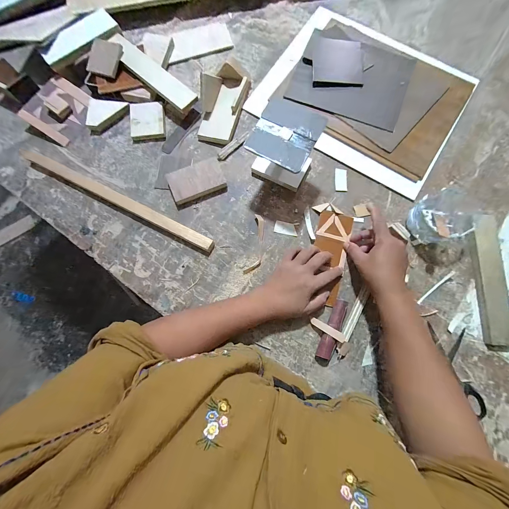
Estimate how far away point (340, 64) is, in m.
0.497
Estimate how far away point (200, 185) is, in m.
0.445
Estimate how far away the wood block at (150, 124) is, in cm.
48.6
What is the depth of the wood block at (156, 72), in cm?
48.1
